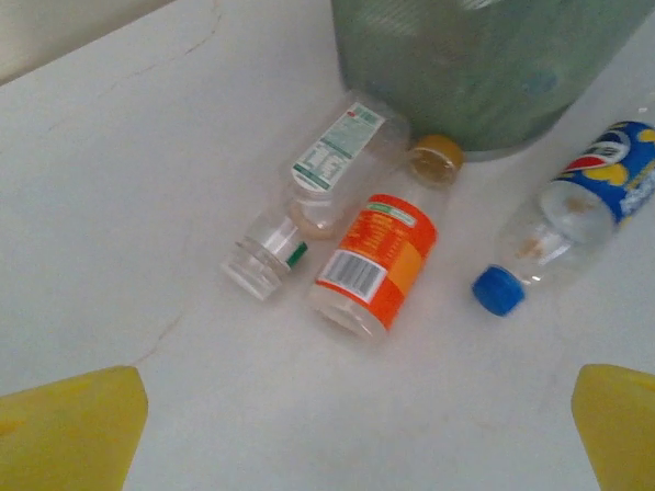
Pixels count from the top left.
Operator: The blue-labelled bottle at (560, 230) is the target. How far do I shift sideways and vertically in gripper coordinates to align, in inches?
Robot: right: 5.4 inches, down: 2.1 inches
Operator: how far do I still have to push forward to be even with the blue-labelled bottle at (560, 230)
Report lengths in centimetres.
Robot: 18.9 centimetres
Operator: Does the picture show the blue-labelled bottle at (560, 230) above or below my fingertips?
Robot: above
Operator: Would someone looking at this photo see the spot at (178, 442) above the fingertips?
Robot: no
